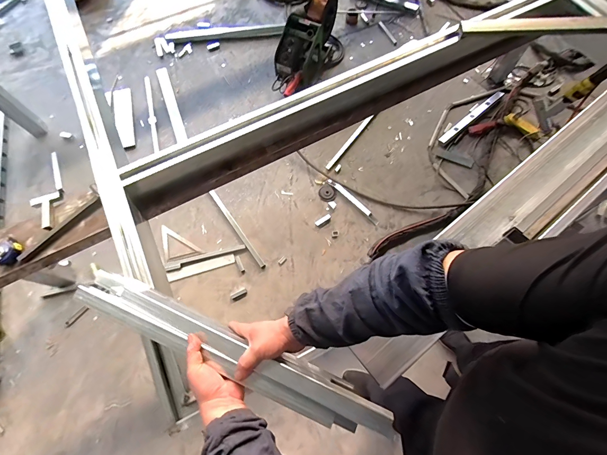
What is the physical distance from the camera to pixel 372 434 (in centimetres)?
120.4

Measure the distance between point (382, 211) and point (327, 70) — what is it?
1069 millimetres

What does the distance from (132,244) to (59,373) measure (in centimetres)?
105.7

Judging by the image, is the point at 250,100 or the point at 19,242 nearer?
the point at 19,242

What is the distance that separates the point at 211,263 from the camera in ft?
4.917

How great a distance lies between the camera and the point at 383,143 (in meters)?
1.695

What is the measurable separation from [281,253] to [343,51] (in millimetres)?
1432

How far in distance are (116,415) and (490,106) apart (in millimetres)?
2363

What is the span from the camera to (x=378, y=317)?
0.417m

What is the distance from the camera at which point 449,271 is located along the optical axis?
0.359m

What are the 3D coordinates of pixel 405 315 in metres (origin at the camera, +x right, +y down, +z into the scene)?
(0.131, 0.113, 0.396)

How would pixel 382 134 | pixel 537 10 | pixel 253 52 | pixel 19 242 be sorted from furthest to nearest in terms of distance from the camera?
1. pixel 253 52
2. pixel 382 134
3. pixel 537 10
4. pixel 19 242

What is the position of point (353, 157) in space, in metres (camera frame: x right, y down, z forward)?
(0.270, -0.382, 1.674)

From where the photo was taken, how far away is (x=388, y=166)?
166.1 centimetres

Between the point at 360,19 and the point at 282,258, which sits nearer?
the point at 282,258

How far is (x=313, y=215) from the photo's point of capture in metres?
1.570

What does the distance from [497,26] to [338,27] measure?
1.338m

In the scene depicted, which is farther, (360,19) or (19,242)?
(360,19)

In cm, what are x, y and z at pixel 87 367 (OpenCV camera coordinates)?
(-96.6, 62.6, 137.4)

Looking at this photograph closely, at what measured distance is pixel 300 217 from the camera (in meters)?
1.576

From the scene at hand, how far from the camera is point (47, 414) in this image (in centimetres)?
127.5

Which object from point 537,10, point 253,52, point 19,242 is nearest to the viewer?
point 19,242

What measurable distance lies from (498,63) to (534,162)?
160.0cm
